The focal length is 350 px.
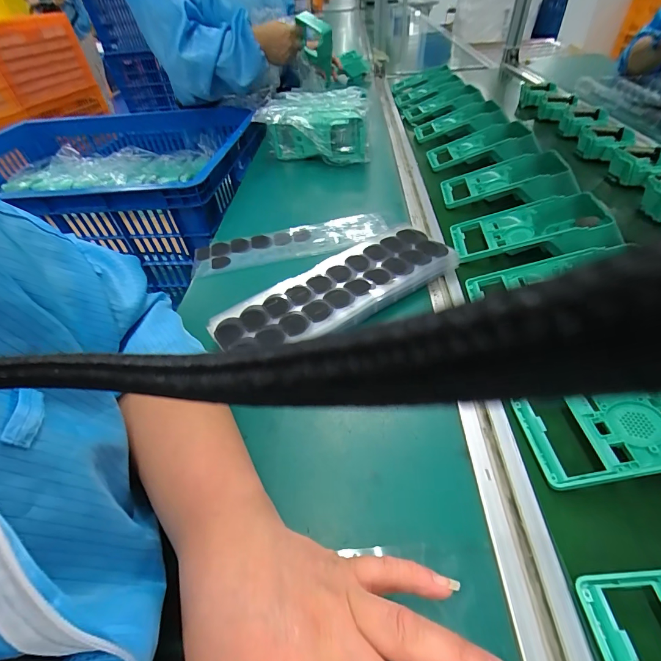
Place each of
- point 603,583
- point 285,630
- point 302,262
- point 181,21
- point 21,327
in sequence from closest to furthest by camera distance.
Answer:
point 285,630, point 21,327, point 603,583, point 302,262, point 181,21

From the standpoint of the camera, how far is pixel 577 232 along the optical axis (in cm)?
40.0

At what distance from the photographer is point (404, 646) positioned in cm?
14.9

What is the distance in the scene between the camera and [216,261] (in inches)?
19.99

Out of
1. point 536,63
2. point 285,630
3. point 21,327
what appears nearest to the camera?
point 285,630

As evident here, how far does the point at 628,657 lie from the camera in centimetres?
18.6

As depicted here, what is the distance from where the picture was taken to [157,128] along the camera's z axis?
1022mm

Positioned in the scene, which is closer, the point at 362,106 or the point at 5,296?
the point at 5,296

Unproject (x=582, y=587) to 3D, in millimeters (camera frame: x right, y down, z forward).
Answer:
(151, 153, 209)

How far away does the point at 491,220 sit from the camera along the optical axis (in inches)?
18.85

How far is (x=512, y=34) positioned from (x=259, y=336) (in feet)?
4.304

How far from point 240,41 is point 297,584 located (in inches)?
46.36

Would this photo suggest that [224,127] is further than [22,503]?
Yes

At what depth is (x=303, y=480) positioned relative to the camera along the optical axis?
0.277 m

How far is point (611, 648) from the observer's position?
192 millimetres

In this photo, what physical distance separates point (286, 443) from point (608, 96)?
1.127 m

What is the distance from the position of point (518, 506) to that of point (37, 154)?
146.7 centimetres

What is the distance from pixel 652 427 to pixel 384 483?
0.207 meters

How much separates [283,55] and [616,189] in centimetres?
80.7

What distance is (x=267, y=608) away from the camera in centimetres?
15.7

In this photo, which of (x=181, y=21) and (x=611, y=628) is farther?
(x=181, y=21)

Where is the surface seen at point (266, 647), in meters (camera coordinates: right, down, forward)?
(-0.027, 0.133, 0.148)

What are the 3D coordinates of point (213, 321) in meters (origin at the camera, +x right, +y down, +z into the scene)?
(-0.122, -0.010, 0.367)
